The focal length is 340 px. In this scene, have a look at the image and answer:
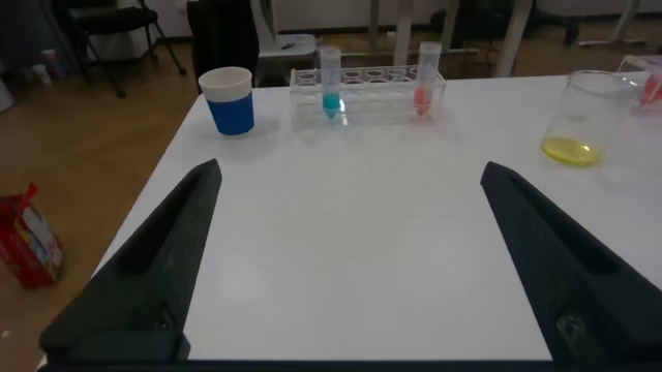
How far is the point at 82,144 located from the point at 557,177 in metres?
2.221

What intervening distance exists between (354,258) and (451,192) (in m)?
0.164

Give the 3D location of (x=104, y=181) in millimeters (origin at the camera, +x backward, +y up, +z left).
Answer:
(-1604, 17, 1067)

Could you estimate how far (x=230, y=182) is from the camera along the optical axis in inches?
17.75

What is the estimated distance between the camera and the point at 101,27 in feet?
7.333

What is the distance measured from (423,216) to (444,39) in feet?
9.098

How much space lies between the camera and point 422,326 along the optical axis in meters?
0.295

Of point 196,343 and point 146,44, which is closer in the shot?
point 196,343

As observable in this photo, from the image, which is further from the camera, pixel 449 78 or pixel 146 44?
pixel 146 44

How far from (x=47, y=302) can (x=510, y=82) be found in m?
1.490

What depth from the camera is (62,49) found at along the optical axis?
257.1cm

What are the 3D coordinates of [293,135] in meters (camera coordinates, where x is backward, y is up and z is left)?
(-0.535, 0.078, 0.051)

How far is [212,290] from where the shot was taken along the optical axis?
32.8cm

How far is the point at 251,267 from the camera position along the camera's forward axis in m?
0.348

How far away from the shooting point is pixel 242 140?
20.79 inches

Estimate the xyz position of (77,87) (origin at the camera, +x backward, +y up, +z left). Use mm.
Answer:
(-2492, 736, 1874)

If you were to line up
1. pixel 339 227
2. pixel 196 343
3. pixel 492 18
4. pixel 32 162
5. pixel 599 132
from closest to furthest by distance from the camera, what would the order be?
pixel 196 343 → pixel 339 227 → pixel 599 132 → pixel 32 162 → pixel 492 18

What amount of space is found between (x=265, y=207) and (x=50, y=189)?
1.688 m

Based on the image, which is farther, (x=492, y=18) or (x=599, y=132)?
(x=492, y=18)

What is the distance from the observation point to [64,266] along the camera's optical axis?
1.213m

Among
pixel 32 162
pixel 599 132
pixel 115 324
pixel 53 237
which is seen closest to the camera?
pixel 115 324

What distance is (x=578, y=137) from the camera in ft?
1.403

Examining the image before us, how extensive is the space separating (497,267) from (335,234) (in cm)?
17.0
